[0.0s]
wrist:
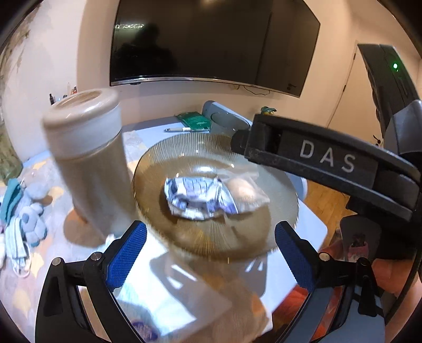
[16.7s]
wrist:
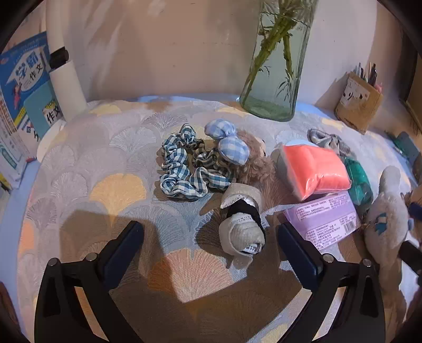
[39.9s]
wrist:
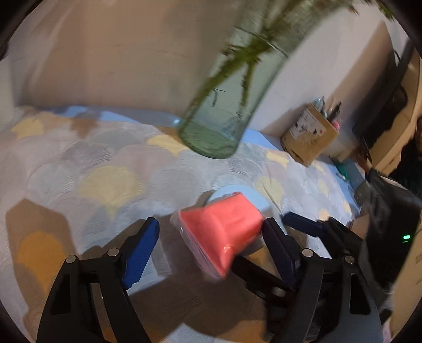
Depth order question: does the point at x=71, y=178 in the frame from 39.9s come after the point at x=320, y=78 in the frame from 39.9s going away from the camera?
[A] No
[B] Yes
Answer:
A
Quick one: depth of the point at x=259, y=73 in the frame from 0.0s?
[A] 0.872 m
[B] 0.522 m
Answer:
B
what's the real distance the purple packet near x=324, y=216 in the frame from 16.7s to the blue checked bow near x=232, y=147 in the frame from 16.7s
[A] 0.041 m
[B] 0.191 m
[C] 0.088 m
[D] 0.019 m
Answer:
C
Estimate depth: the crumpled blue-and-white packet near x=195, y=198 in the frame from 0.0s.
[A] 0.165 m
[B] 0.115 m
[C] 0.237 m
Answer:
C
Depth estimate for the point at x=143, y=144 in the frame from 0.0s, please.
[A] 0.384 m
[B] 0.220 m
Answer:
A
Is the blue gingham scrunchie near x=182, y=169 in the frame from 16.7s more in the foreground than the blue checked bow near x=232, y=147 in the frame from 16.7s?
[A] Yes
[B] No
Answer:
B
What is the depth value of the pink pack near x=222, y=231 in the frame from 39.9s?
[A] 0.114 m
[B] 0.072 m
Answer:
A
